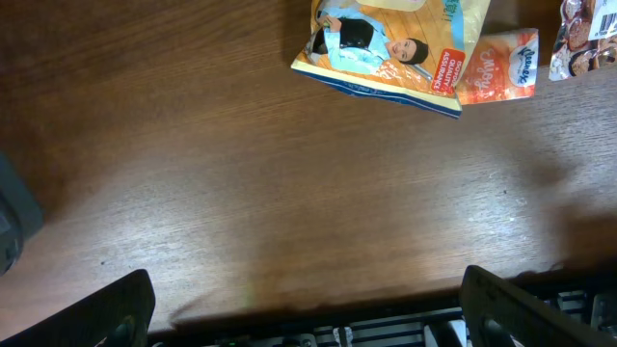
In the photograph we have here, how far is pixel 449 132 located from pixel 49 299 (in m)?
0.515

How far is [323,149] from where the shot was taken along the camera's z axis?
1.001 feet

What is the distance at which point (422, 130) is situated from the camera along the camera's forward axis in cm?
29.3

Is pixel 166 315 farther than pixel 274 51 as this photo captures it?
Yes

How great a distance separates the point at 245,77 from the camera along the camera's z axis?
0.925 feet

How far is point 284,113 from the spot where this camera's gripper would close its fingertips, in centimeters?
21.8

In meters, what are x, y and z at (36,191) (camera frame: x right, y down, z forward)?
(-0.296, 0.018, 0.336)

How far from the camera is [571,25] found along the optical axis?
9.35 inches

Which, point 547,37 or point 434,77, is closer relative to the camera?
point 434,77

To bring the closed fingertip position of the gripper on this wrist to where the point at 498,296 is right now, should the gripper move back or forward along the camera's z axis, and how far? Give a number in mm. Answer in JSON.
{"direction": "back", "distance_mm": 18}

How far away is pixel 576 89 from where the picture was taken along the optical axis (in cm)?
27.3

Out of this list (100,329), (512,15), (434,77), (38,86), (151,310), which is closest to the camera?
(100,329)

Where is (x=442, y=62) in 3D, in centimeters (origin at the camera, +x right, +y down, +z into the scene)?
(8.9, -7.6, 21.0)

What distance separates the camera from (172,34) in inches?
10.63

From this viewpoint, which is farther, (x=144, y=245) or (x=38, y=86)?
(x=144, y=245)

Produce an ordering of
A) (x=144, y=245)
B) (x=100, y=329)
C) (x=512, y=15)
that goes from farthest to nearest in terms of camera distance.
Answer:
(x=144, y=245) > (x=512, y=15) > (x=100, y=329)

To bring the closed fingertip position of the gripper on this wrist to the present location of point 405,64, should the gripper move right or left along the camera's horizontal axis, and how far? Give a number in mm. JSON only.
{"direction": "right", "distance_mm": 68}

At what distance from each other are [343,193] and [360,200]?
0.74 inches

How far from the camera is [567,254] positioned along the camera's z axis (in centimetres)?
33.9

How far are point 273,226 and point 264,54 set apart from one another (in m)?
0.175

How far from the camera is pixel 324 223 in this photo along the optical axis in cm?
33.6

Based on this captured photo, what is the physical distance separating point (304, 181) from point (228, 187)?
78 mm

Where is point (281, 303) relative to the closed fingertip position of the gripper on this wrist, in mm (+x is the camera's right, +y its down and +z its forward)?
(-33, 124, 287)

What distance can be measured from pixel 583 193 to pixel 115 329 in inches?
15.73

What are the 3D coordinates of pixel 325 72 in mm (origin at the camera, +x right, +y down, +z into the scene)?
(13, -81, 249)

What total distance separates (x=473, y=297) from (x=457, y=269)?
0.299 meters

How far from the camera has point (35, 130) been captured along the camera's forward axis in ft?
1.014
